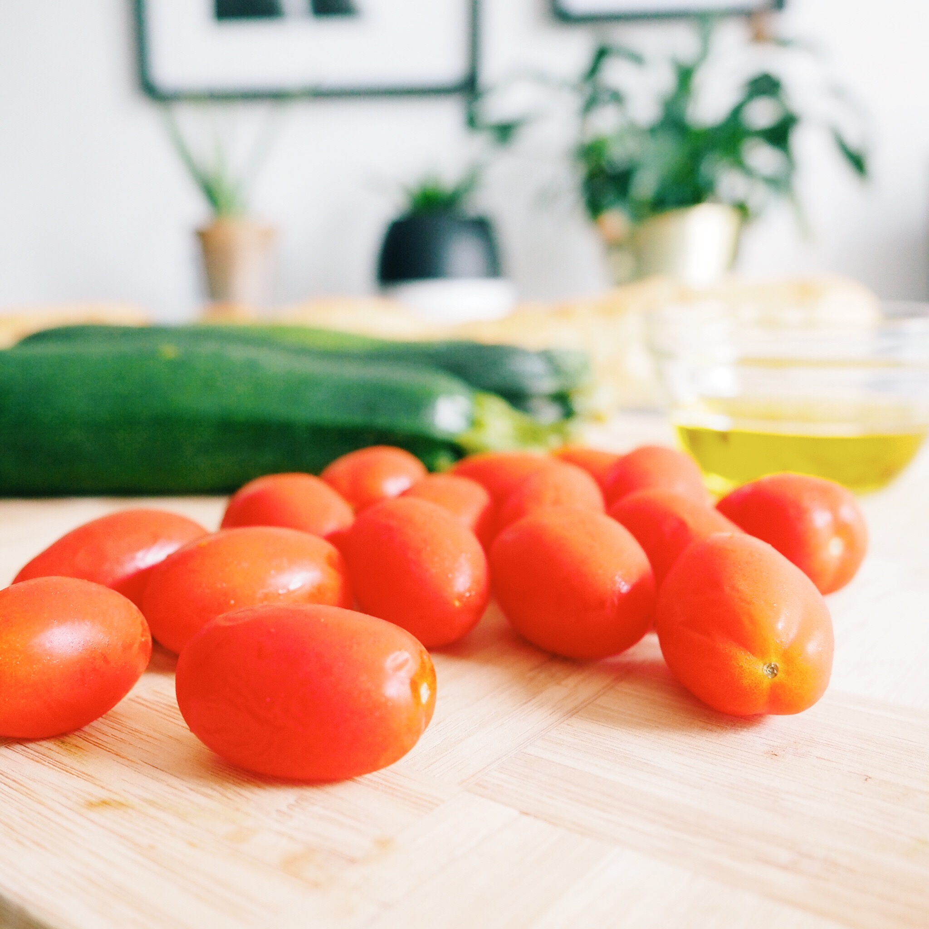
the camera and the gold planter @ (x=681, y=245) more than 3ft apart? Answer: yes
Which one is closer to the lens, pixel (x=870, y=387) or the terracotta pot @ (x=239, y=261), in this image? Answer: pixel (x=870, y=387)
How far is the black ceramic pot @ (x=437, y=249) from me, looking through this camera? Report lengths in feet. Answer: around 4.7ft
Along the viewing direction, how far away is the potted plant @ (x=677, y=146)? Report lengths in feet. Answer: around 4.6ft
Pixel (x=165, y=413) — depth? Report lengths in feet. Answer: around 3.0ft
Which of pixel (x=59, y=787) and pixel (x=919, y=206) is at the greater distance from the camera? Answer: pixel (x=919, y=206)
